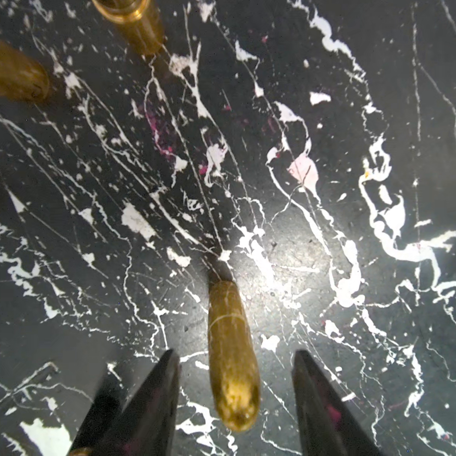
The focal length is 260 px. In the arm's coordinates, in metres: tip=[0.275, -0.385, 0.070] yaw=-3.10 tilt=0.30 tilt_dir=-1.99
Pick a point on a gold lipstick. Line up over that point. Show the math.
Gold lipstick: pixel (227, 312)
Where the gripper would land: (240, 365)
Error right in the image ≈ -0.003 m
Error up in the image ≈ 0.005 m
Image right, in the arm's axes = (cos(yaw), sin(yaw)) = (cos(-3.10), sin(-3.10)) = (-0.999, -0.042)
Image up, in the arm's axes = (-sin(yaw), cos(yaw)) = (0.042, -0.999)
Move = error right * image right + error up * image up = -0.003 * (-0.999, -0.042) + 0.005 * (0.042, -0.999) = (0.003, -0.005) m
Goal = tip + move = (0.275, -0.385) + (0.003, -0.005) = (0.278, -0.390) m
Distance to move = sqrt(0.003^2 + (-0.005)^2) = 0.006 m
Lined up before moving (within 0.02 m)? 0.006 < 0.02, so yes
